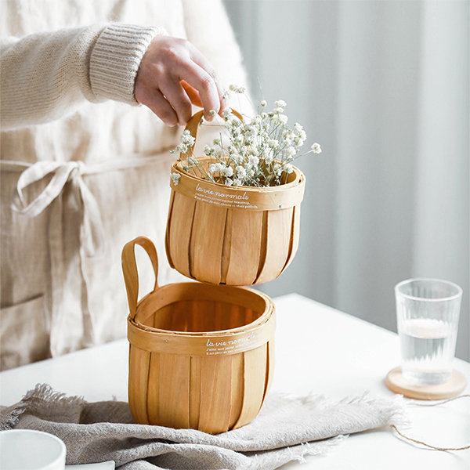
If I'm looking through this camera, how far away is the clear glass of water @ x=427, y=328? 117.7 cm
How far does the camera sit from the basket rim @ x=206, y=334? 102.5 cm
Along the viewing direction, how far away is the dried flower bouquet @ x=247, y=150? 102.5 cm
